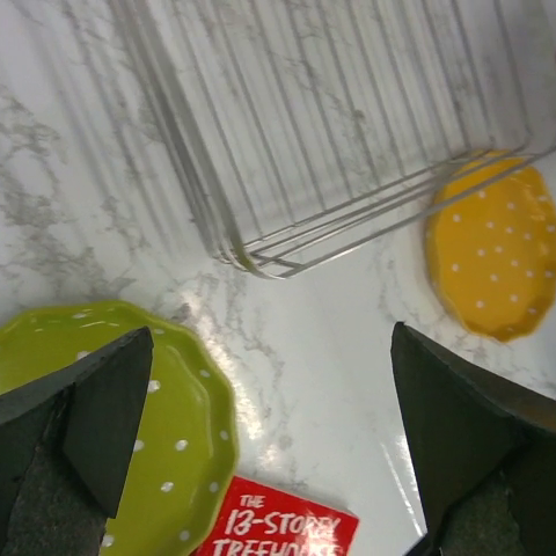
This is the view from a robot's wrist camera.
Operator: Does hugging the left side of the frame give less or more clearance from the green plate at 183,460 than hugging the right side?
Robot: Less.
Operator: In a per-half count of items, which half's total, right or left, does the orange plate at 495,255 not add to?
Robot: Left.
